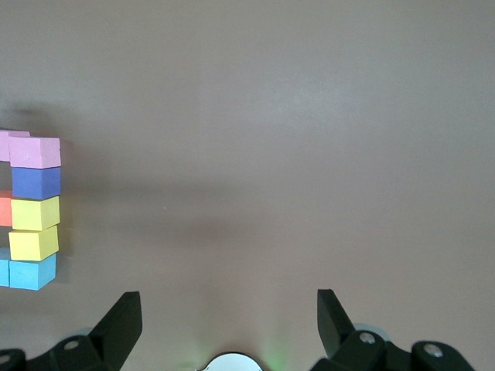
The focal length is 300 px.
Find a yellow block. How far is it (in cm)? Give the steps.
Pixel: (29, 245)
Endpoints: (32, 231), (36, 260)
Apparent size = sqrt((36 - 32)^2 + (260 - 231)^2) = 29 px
Physical size: about 6.3 cm
Depth = focal length * physical size / apparent size = 300 * 6.3 / 29 = 65.2 cm
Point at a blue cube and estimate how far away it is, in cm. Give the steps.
Pixel: (32, 183)
Endpoints: (36, 169), (36, 199)
Apparent size = 199 - 169 = 30 px
Physical size: about 6.1 cm
Depth = focal length * physical size / apparent size = 300 * 6.1 / 30 = 61.0 cm
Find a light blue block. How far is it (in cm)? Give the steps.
Pixel: (28, 274)
Endpoints: (31, 261), (36, 290)
Apparent size = sqrt((36 - 31)^2 + (290 - 261)^2) = 29 px
Physical size: about 6.5 cm
Depth = focal length * physical size / apparent size = 300 * 6.5 / 29 = 67.2 cm
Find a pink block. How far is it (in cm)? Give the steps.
Pixel: (33, 152)
Endpoints: (34, 137), (34, 168)
Apparent size = 168 - 137 = 31 px
Physical size: about 6.0 cm
Depth = focal length * physical size / apparent size = 300 * 6.0 / 31 = 58.1 cm
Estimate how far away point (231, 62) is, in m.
0.603
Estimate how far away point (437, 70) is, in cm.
60.0
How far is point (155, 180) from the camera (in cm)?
64.7
